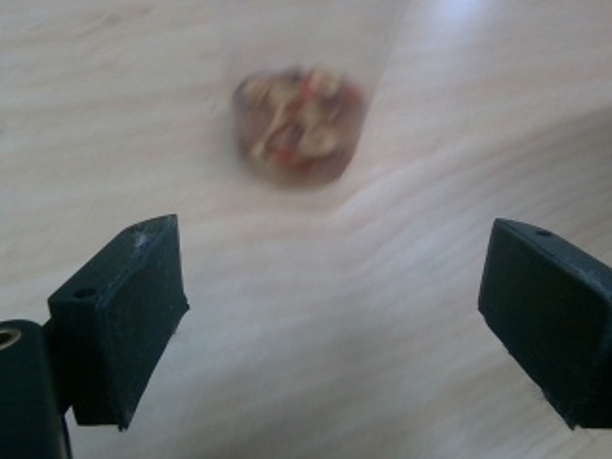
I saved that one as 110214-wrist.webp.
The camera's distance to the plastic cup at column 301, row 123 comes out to 0.157 m.
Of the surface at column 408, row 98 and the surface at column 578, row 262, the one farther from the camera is the surface at column 408, row 98.
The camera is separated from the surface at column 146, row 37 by 0.214 m.
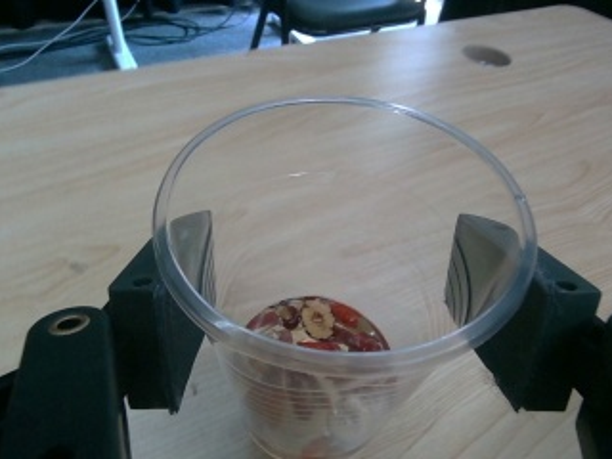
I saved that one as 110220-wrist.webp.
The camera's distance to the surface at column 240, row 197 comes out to 0.094 m.
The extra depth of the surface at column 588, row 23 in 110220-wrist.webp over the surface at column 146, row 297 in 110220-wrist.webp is 0.453 m.
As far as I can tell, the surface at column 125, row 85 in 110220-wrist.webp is 0.331 m from the camera.
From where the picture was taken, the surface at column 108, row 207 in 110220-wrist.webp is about 0.237 m away.
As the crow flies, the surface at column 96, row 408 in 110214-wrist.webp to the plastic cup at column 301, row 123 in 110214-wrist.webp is 0.118 m.
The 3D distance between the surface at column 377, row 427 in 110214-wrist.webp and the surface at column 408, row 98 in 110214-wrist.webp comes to 0.148 m.
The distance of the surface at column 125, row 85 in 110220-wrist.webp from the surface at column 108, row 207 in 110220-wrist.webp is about 0.144 m.
